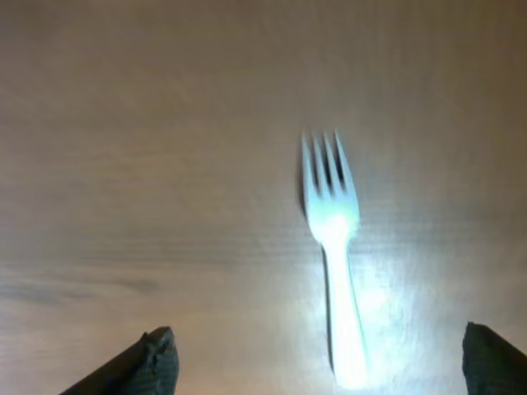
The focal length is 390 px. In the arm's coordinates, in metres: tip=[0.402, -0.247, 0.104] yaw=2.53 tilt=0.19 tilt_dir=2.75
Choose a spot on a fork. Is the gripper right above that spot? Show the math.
Fork: pixel (328, 188)
Spot straight below the gripper: (269, 192)
Offset right in the image: about 0.029 m
Offset up in the image: about 0.001 m
Image right, in the arm's axes = (cos(yaw), sin(yaw)) = (cos(2.53), sin(2.53)) = (-0.819, 0.574)
Image up, in the arm's axes = (-sin(yaw), cos(yaw)) = (-0.574, -0.819)
Move = offset right * image right + offset up * image up = 0.029 * (-0.819, 0.574) + 0.001 * (-0.574, -0.819) = (-0.024, 0.016) m
Target = tip + move = (0.402, -0.247) + (-0.024, 0.016) = (0.378, -0.231) m
Distance to move = sqrt((-0.024)^2 + 0.016^2) = 0.029 m
Lined up (within 0.02 m)? 0.029 >= 0.02, so no
